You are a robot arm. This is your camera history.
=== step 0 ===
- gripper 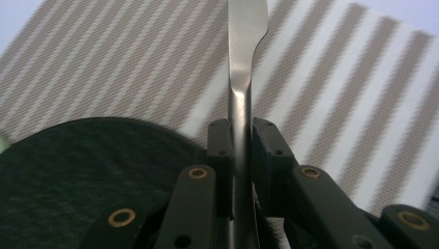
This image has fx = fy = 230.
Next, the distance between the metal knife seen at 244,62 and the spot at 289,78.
5.3 cm.
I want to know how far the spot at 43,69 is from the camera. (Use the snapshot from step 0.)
16.1 cm.
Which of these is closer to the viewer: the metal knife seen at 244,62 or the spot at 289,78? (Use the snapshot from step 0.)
The metal knife seen at 244,62.
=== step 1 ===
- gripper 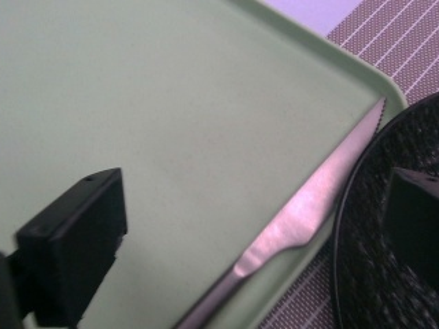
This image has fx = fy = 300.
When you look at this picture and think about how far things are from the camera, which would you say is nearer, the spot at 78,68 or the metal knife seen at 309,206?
The metal knife seen at 309,206.
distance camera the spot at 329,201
15.5 cm.
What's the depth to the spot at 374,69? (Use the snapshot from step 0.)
14.7 cm.
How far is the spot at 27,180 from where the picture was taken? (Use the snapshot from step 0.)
13.0 cm.
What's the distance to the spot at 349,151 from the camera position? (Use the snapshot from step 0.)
13.9 cm.
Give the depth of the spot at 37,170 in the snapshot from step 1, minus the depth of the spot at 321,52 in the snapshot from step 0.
2.9 cm.
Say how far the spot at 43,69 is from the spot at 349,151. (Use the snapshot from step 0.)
21.6 cm.
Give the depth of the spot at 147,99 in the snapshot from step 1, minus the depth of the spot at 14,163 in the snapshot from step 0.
6.1 cm.
